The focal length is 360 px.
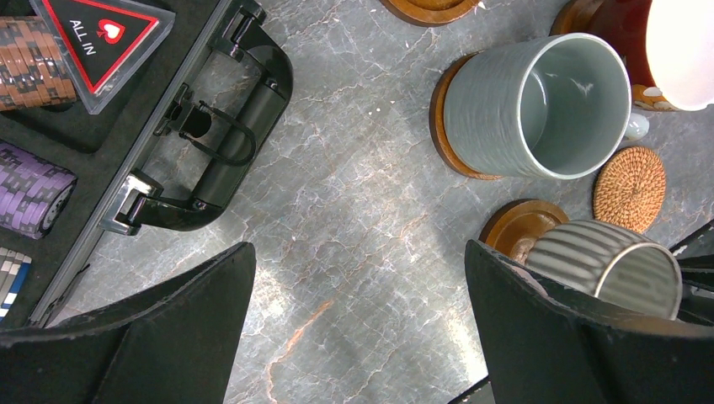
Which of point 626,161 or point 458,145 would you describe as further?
point 626,161

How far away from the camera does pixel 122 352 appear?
0.216 ft

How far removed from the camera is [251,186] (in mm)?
272

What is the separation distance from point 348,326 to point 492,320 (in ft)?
0.719

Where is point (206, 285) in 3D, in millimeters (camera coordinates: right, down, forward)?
(-44, 23, 101)

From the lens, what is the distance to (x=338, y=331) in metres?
0.315

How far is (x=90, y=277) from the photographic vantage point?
251 mm

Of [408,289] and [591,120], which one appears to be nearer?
[591,120]

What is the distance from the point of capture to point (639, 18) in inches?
9.68

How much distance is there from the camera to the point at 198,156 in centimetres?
25.7

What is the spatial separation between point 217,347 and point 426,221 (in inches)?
9.29

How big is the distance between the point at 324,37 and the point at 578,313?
25.3 centimetres

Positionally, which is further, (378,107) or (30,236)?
(378,107)

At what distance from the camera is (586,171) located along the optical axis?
0.791 feet

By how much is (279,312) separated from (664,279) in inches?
11.82

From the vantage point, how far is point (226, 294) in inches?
4.56

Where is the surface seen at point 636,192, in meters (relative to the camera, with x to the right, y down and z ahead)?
(0.289, -0.011, 0.381)
